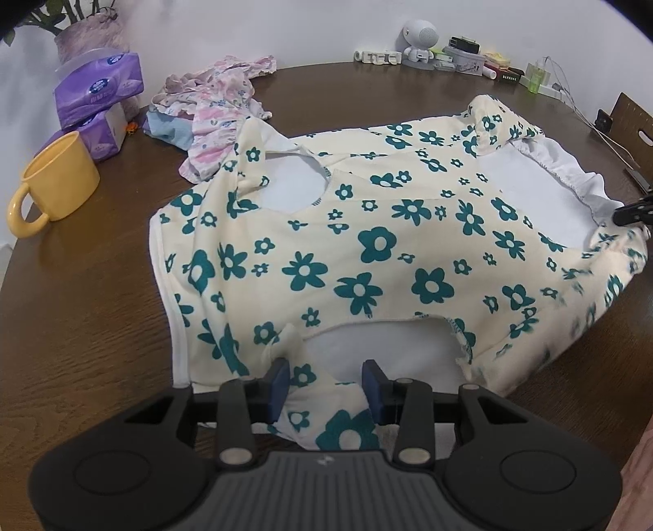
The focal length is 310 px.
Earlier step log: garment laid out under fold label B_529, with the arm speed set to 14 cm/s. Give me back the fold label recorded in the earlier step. The fold label was B_529.
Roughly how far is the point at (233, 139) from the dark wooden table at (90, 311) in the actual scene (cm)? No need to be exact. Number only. 21
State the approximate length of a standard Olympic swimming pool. 50 metres.
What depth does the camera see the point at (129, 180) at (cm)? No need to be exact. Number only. 28
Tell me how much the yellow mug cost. The photo can't show what the mug cost, so I can't tell.
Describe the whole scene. A cream garment with a teal flower print and a white lining is spread out on a dark wooden table, with a black gripper in front of it. Behind it are a yellow mug, purple packs, a crumpled pink patterned cloth and a white camera-like device among other small items. The wall at the back is white.
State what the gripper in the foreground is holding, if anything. The gripper's jaws are open and don't appear to be gripping anything, though they are right by the edge of the flowered garment.
